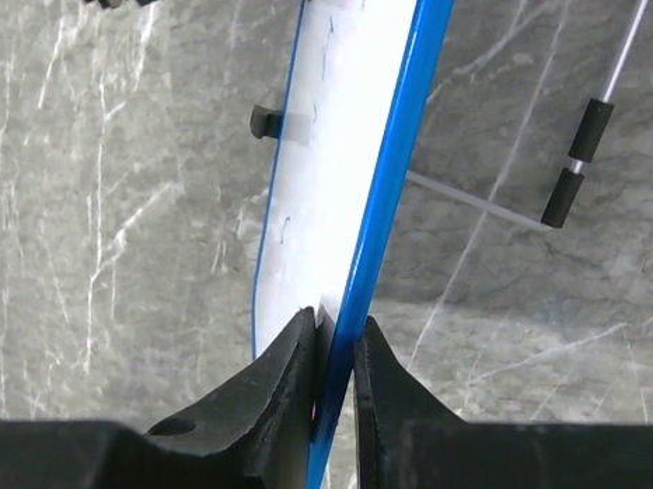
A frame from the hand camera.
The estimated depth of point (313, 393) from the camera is 5.1 in.
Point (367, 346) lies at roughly 4.4 in from the camera.
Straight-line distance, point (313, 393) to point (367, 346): 1.0 in.
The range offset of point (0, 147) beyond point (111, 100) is 3.9 in.
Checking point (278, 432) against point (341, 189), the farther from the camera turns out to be point (341, 189).
